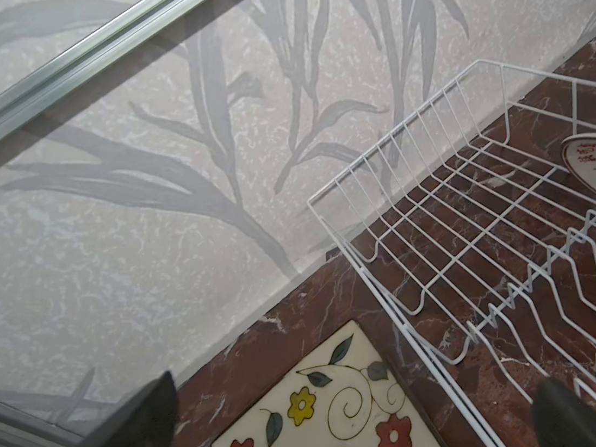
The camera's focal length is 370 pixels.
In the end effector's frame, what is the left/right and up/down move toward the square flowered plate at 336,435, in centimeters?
1.4 centimeters to the left, 27.8 centimeters down
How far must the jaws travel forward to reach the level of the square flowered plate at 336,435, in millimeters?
162 millimeters
